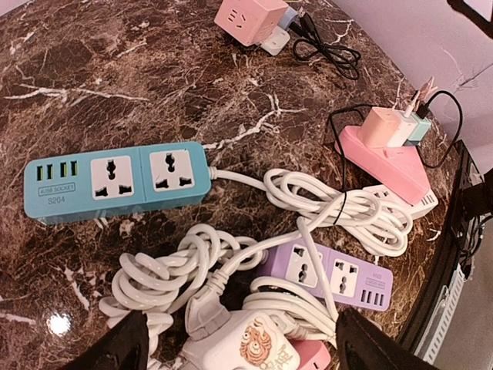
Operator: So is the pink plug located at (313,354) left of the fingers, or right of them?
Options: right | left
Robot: right
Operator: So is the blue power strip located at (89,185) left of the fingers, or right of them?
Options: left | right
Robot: left
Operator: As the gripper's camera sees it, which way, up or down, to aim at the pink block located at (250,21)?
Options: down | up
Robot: up
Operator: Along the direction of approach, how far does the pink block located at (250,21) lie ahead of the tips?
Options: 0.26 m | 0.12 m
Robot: 0.26 m
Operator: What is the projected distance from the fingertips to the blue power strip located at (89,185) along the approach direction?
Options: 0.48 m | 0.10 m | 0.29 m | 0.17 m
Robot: 0.10 m
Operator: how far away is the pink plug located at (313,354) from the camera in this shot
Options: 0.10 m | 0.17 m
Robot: 0.17 m
